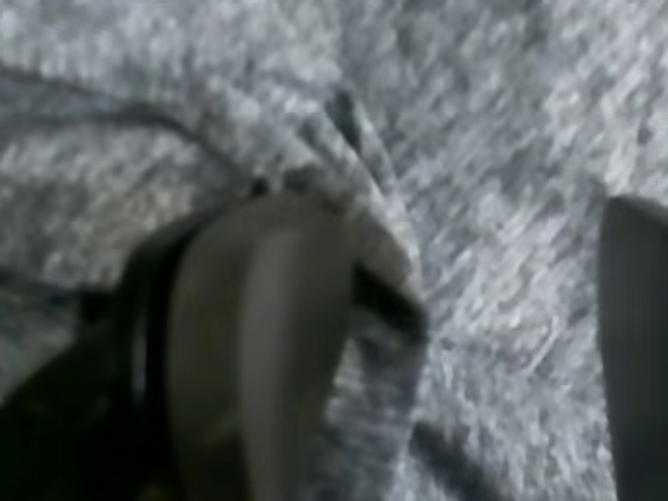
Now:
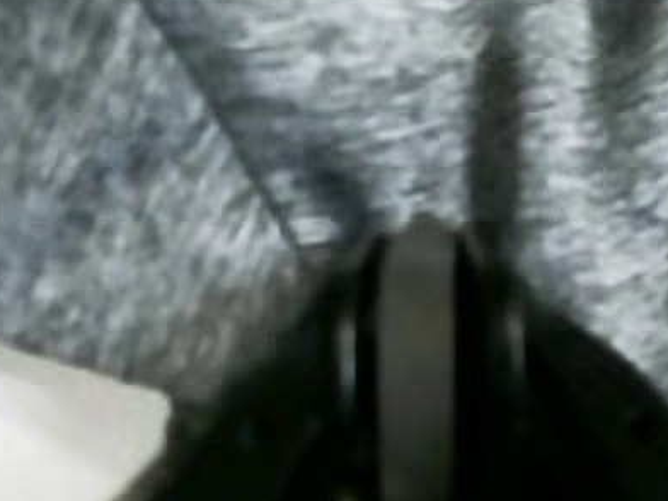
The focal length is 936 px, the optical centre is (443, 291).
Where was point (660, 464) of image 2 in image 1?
on the gripper
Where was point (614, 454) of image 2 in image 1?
on the gripper
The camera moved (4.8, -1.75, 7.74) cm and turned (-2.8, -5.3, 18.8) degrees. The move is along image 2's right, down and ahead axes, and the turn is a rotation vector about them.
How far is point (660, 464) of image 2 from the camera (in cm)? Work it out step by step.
Same point in image 1: it moves with the camera, so can't triangulate
Depth by eye ≈ 7.3 cm
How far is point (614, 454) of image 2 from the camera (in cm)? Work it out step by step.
Same point in image 1: it moves with the camera, so can't triangulate
Depth by eye ≈ 7.4 cm
